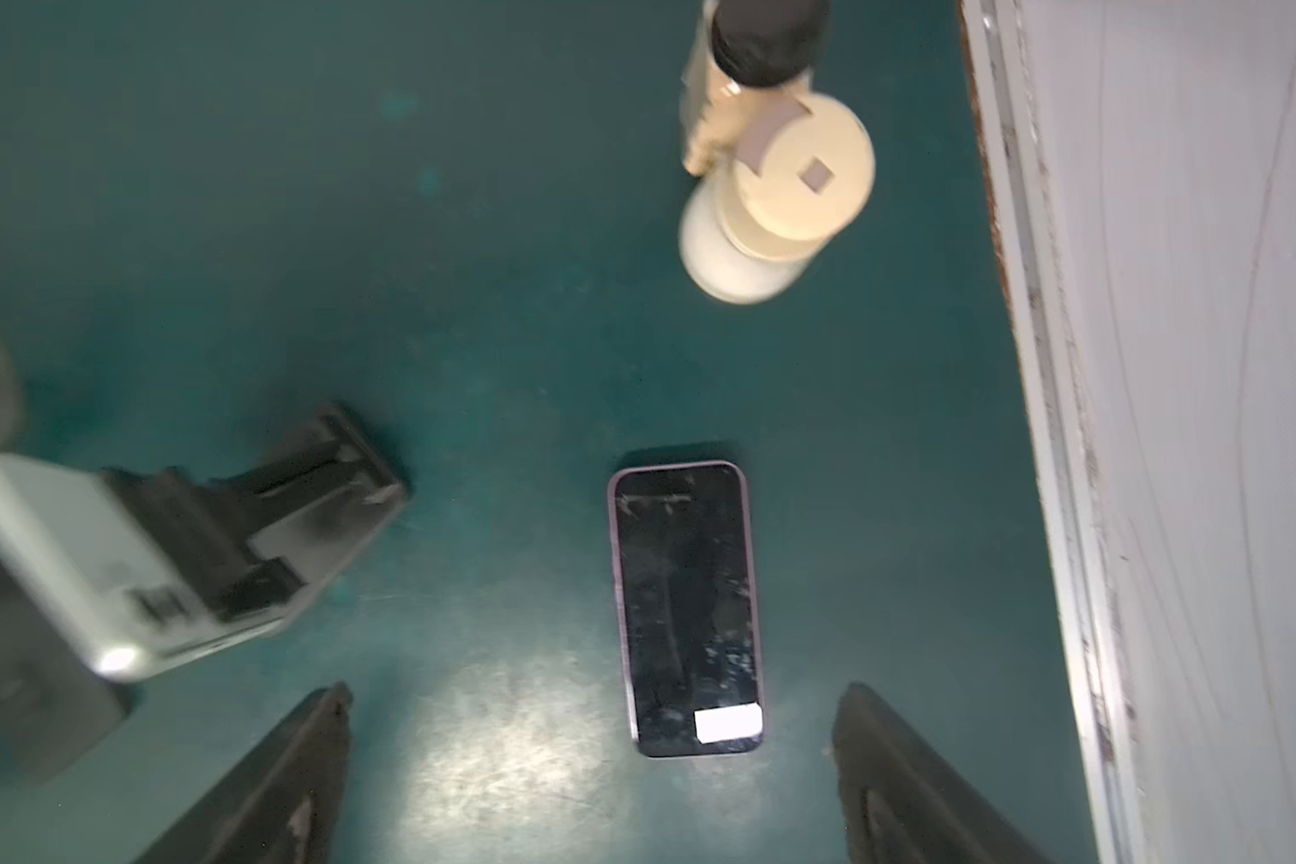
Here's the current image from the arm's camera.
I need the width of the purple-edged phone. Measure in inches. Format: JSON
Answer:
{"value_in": 2.8}
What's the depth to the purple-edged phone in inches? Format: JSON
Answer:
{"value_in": 12.0}
